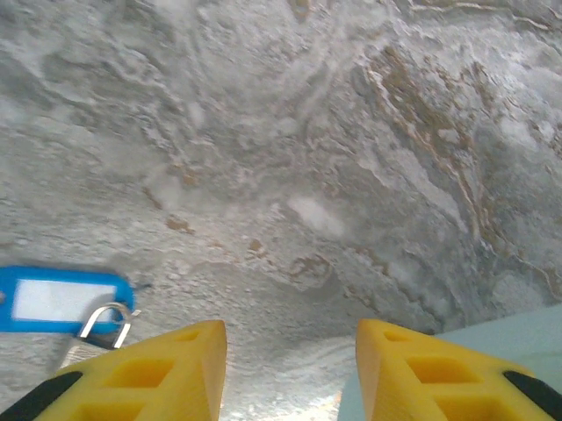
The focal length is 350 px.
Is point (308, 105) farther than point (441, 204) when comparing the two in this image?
No

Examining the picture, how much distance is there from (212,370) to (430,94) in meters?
0.18

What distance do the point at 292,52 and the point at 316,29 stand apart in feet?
0.06

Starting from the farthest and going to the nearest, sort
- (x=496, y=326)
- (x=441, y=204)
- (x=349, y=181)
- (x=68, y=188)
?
(x=496, y=326)
(x=441, y=204)
(x=349, y=181)
(x=68, y=188)

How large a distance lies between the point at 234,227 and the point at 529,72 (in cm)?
22.3

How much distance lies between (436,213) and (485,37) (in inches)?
4.50

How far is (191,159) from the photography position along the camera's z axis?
13.9 centimetres

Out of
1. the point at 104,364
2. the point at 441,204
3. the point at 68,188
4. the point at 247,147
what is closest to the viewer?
the point at 104,364

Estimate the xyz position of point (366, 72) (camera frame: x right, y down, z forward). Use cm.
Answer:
(4.1, -7.0, 17.3)

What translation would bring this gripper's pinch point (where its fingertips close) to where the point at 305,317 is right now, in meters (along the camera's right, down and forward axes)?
(0.008, 0.015, 0.069)

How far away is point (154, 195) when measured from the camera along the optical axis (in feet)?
0.44

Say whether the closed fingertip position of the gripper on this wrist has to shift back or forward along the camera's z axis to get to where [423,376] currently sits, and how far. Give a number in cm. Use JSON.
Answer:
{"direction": "back", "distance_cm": 2.2}

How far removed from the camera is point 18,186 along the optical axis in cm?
11.6

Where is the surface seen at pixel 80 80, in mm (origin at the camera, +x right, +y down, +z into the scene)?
(-74, -47, 123)

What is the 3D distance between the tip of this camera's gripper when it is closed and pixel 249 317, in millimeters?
61

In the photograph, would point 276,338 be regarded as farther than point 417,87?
No

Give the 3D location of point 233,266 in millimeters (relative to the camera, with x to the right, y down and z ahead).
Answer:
(-22, 24, 147)

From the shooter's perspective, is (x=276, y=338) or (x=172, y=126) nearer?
(x=172, y=126)

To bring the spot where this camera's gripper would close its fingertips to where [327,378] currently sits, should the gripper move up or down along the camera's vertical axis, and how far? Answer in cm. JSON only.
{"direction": "down", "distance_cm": 4.7}

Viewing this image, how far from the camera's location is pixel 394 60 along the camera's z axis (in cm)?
18.0

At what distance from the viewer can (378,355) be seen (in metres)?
0.07

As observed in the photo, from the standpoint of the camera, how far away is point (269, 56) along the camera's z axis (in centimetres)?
15.2

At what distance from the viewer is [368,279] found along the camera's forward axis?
176 mm

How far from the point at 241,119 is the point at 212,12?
0.147ft

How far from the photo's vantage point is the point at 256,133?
0.493 ft

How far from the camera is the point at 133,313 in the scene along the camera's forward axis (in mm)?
131

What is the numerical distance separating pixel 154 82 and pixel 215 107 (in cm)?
2.5
